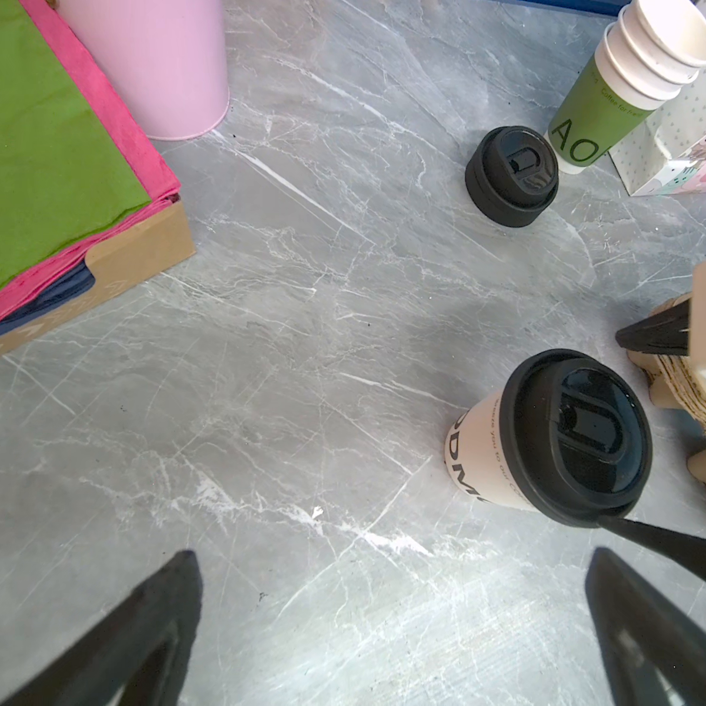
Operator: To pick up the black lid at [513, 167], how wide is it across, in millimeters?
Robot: 89 millimeters
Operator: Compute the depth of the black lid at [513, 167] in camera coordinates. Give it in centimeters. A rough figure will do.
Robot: 37 centimeters
